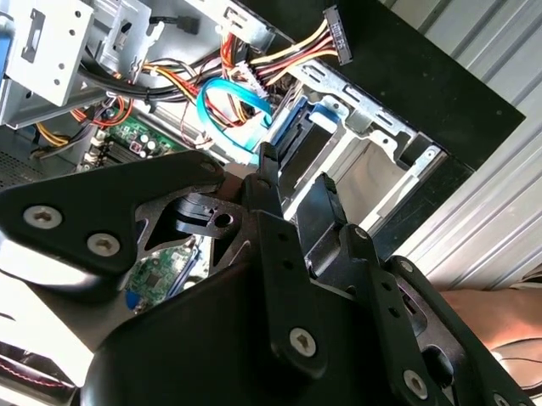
the spot at (x=513, y=38) or the disk near (x=309, y=142) farther away = The spot at (x=513, y=38).
the spot at (x=346, y=143)-the spot at (x=534, y=149) closer to camera = The spot at (x=346, y=143).
estimated depth of the spot at (x=503, y=178) = 0.364 meters.
spatial distance the disk near (x=309, y=142) to the spot at (x=503, y=178) = 0.281 meters.
the spot at (x=541, y=263) distance from lens = 0.404 meters.
relative depth the spot at (x=189, y=264) wrt the spot at (x=122, y=61) = 0.139 meters.
Euclidean the spot at (x=346, y=143)–the spot at (x=534, y=149) = 0.274 meters.
